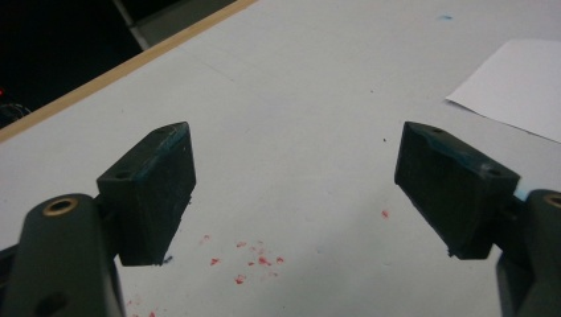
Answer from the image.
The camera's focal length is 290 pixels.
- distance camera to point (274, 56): 12.5 inches
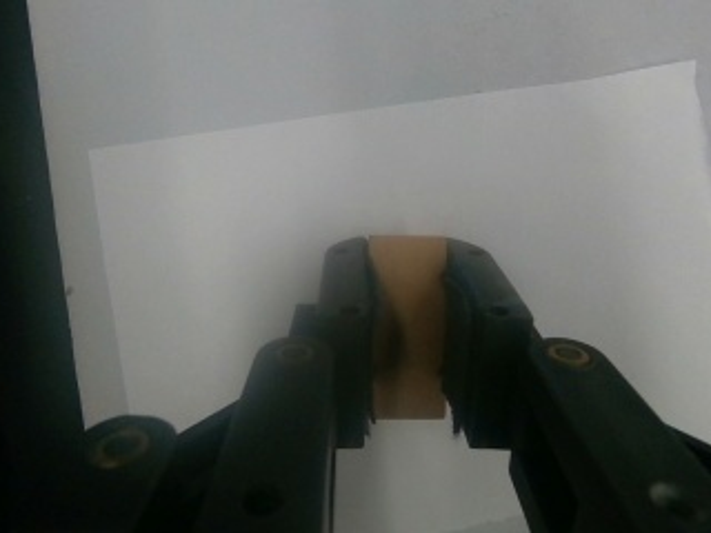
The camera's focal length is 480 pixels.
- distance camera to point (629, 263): 4.7 inches
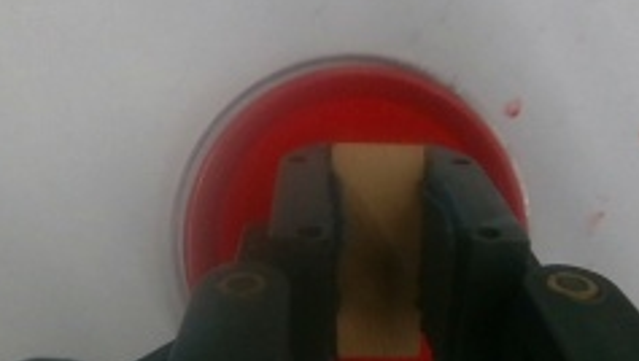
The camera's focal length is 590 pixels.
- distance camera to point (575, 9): 6.0 inches
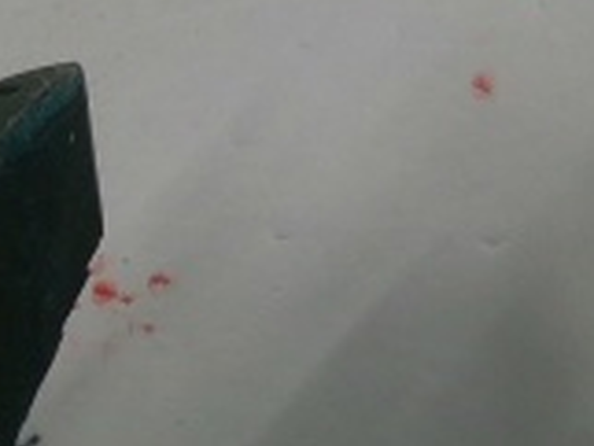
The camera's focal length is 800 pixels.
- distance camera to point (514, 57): 5.6 inches
